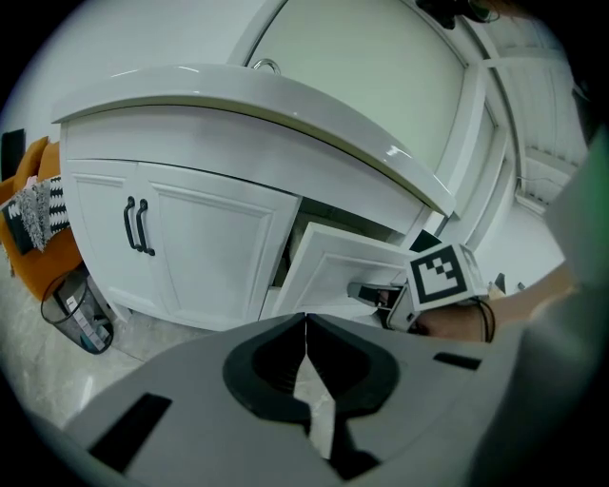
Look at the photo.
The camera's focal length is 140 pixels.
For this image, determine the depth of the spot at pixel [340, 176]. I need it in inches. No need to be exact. ~9 in
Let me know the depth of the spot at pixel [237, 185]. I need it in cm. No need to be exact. ~20 cm
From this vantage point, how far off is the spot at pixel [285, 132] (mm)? ~175 mm
